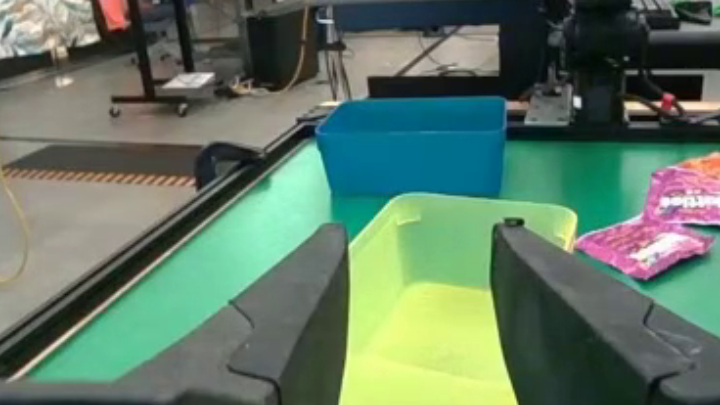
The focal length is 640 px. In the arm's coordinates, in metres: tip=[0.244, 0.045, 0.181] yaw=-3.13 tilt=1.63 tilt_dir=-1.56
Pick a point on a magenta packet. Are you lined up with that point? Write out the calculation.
Magenta packet: pixel (638, 247)
Going straight down, the gripper lands: below the image
Offset right in the image ≈ 0.185 m
Offset up in the image ≈ 0.338 m
Image right, in the arm's axes = (cos(yaw), sin(yaw)) = (cos(-3.13), sin(-3.13)) = (-1.000, -0.012)
Image up, in the arm's axes = (-sin(yaw), cos(yaw)) = (0.012, -1.000)
Move = offset right * image right + offset up * image up = 0.185 * (-1.000, -0.012) + 0.338 * (0.012, -1.000) = (-0.181, -0.340) m
New position = tip + move = (0.244, 0.045) + (-0.181, -0.340) = (0.063, -0.295) m
Length of the move = sqrt((-0.181)^2 + (-0.340)^2) = 0.385 m
Lined up (within 0.02 m)? 0.385 >= 0.02, so no
